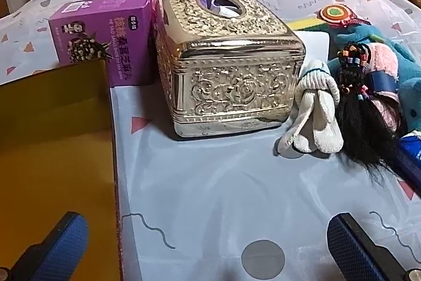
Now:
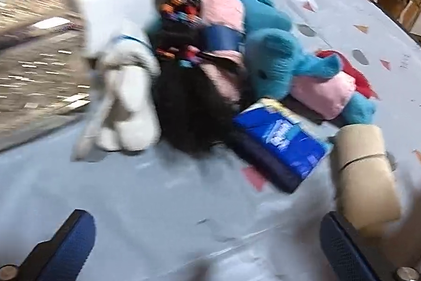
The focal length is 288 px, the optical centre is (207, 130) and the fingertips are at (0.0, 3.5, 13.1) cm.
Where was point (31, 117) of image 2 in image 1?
[246, 113]
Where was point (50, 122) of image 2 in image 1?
[255, 123]
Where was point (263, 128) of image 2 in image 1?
[417, 149]
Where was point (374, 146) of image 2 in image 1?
out of view
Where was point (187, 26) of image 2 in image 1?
[359, 69]
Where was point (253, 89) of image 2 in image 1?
[405, 124]
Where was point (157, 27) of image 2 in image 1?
[336, 67]
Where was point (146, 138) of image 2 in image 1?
[335, 145]
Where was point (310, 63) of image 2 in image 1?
out of view
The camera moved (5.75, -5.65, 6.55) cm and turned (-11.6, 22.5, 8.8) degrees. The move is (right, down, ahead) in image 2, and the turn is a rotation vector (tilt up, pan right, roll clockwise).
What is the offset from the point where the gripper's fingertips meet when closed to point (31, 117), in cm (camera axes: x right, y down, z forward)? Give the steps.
Match in image 1: (246, 113)
Lens distortion: too large to triangulate
Depth by eye ≈ 18.3 cm
Right of the camera ≈ -12.9 cm
Down from the camera ≈ -1.0 cm
Offset = (right, down, depth) − fingertips = (-12.9, -1.0, 18.3) − (0.0, 3.5, 13.1) = (-12.9, -4.5, 5.2) cm
Is that point where the fingertips would close? no
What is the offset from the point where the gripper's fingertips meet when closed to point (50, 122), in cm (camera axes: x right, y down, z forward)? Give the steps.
Match in image 1: (255, 123)
Lens distortion: too large to triangulate
Depth by eye ≈ 19.9 cm
Right of the camera ≈ -12.1 cm
Down from the camera ≈ -0.6 cm
Offset = (right, down, depth) − fingertips = (-12.1, -0.6, 19.9) − (0.0, 3.5, 13.1) = (-12.1, -4.1, 6.8) cm
Is that point where the fingertips would close? no
